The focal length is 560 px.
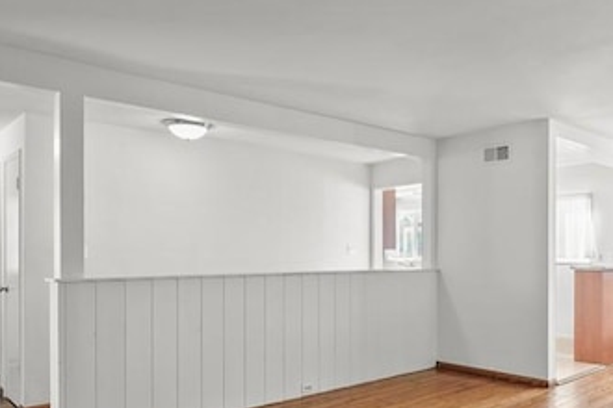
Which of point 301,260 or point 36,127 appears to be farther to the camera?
point 301,260

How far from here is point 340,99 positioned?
479 centimetres

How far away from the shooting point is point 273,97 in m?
4.79

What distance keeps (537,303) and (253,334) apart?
8.78 feet

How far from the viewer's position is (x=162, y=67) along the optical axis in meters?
4.15

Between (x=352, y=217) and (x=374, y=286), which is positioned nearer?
(x=374, y=286)

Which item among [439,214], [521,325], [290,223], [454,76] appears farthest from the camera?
[290,223]

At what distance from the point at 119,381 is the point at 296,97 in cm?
255

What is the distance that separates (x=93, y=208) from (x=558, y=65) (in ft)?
14.7

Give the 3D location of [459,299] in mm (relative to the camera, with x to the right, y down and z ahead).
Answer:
(1678, 1042, 5823)

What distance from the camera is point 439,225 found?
6164 millimetres

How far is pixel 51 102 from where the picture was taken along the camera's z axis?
15.7ft

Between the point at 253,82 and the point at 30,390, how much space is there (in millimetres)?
3134

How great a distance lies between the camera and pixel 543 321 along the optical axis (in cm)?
496

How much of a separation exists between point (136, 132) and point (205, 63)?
2.47 metres

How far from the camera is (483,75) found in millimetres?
3991

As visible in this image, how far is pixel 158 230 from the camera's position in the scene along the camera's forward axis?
628 cm

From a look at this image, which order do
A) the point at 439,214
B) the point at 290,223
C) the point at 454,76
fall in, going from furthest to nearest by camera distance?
the point at 290,223
the point at 439,214
the point at 454,76

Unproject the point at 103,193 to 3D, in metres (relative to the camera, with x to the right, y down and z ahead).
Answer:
(-1.96, -0.06, 5.99)

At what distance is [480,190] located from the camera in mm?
5735

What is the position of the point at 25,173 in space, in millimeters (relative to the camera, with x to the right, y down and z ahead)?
(-2281, -217, 5145)

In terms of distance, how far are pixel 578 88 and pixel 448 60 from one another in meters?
1.23

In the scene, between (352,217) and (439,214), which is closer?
(439,214)
